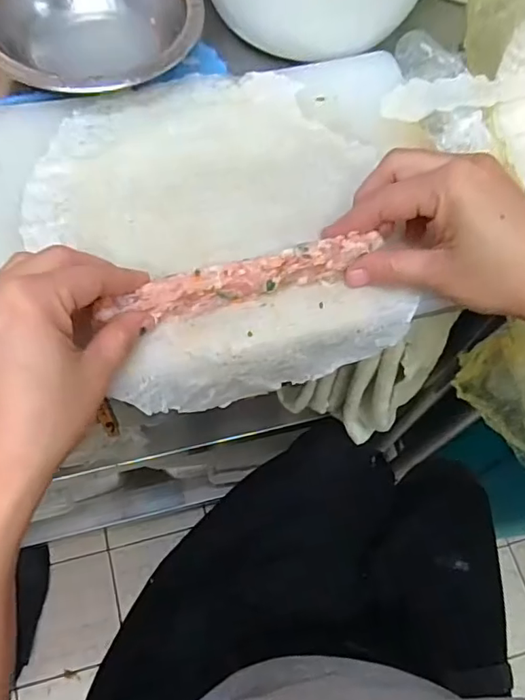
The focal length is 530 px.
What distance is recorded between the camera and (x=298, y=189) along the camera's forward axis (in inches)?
14.01

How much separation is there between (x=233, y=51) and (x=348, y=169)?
149 mm

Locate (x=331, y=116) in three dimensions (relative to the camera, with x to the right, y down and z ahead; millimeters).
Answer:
(48, -160, 390)

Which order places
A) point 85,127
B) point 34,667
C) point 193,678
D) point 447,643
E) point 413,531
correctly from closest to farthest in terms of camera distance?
point 85,127 < point 193,678 < point 447,643 < point 413,531 < point 34,667

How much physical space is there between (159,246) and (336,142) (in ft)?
0.466

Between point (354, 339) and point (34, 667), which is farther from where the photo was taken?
point (34, 667)

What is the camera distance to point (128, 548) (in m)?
1.029

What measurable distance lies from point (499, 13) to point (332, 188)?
0.664 ft

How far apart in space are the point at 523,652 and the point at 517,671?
0.133ft

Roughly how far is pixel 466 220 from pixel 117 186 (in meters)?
0.211

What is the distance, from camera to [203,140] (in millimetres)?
370

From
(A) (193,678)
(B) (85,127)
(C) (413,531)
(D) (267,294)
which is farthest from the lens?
(C) (413,531)

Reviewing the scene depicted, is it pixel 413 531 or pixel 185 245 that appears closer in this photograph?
pixel 185 245

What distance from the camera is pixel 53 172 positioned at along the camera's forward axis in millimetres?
348

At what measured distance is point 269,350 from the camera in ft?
1.017

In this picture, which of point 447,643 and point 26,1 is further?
point 447,643

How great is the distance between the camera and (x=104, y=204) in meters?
0.341

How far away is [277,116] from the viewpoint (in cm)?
38.6

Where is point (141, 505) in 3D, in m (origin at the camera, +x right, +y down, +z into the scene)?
(-0.226, 0.292, 0.957)

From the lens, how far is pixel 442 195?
0.279m

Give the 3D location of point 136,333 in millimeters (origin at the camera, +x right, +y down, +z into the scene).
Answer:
(-68, -8, 288)

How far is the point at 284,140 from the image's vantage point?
37.3cm

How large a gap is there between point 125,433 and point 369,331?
0.394m
